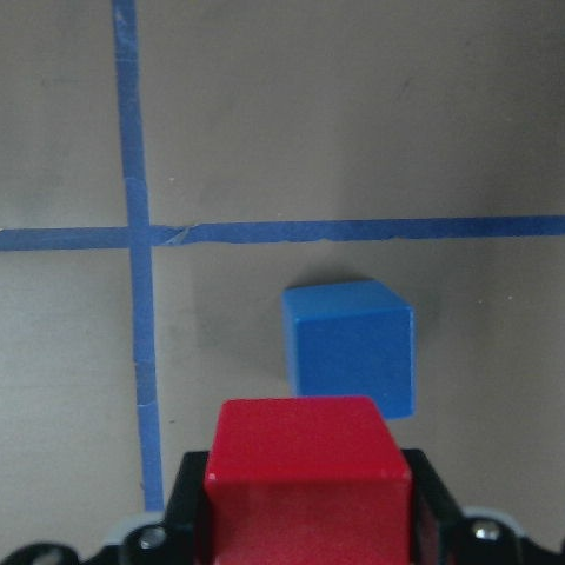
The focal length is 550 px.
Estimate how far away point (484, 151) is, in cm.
25.5
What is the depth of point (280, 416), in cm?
16.0
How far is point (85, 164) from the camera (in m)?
0.244
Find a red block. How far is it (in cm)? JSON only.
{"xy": [307, 482], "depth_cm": 13.1}
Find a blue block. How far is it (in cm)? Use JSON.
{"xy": [349, 330], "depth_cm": 21.8}
